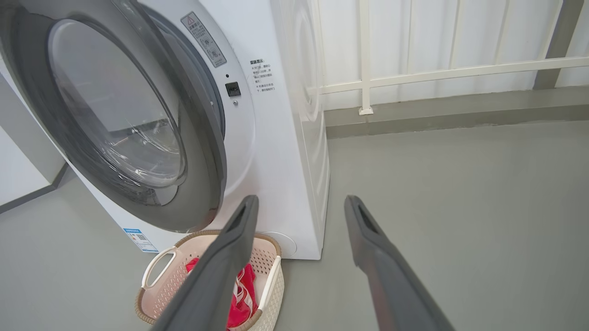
> So how far away from us is the spot at (543, 211) in this picture?
1. 0.607 m
2. 2.081 m
3. 0.328 m
4. 1.123 m
1
> The spot at (543, 211) from the spot at (385, 166), distance?
1. 0.488 m
2. 0.836 m
3. 2.450 m
4. 1.431 m
1
> So how far away from us is the spot at (246, 224) in this picture?
1. 0.145 m
2. 0.091 m
3. 0.229 m
2
